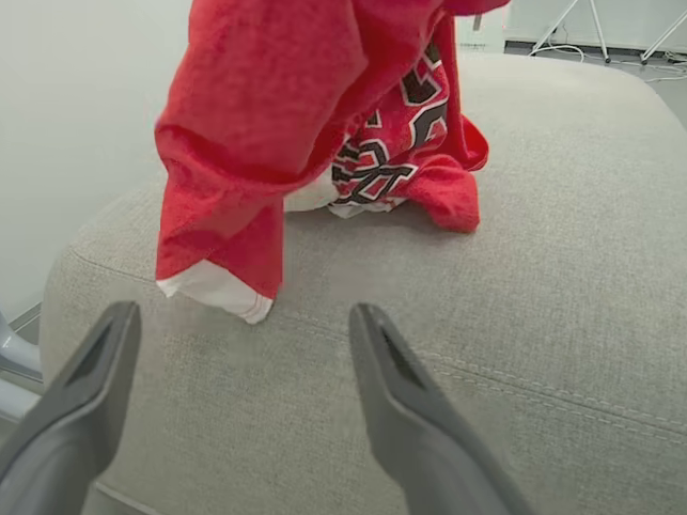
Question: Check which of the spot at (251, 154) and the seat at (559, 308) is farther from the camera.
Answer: The seat at (559, 308).

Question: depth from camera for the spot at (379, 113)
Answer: 35 cm.

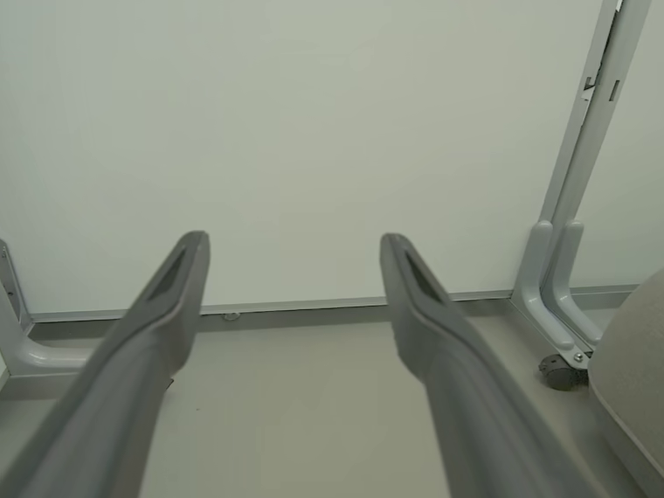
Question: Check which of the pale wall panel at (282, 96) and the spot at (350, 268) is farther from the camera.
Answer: The spot at (350, 268).

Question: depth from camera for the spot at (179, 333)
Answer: 8 cm.

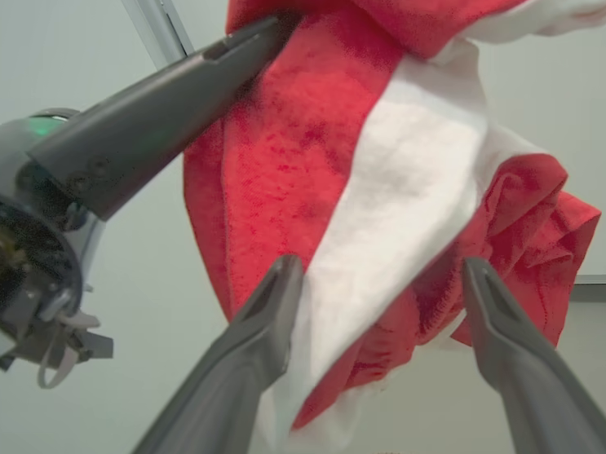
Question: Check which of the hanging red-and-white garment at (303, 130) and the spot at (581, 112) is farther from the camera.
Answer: The spot at (581, 112).

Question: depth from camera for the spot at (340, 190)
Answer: 11 cm.

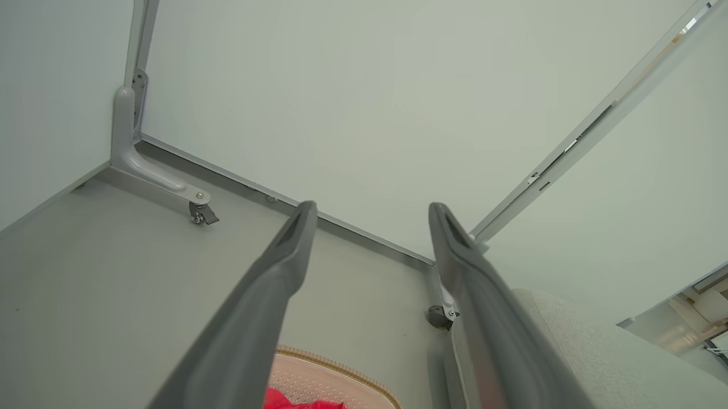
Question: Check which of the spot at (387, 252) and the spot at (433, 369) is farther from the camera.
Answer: The spot at (387, 252).

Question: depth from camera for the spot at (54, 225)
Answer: 50 cm.

